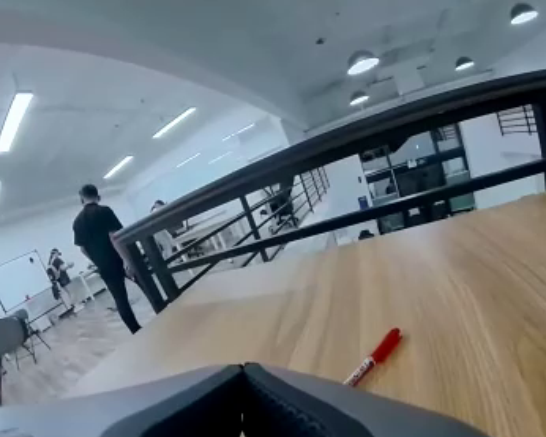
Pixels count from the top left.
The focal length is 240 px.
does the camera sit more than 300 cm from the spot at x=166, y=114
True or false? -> true
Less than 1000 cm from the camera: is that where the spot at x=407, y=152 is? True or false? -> true
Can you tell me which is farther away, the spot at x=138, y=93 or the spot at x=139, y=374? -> The more distant is the spot at x=138, y=93.
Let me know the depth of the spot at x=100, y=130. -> The spot at x=100, y=130 sits about 370 cm away.
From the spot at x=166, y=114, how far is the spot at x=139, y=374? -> Straight line: 506 cm.
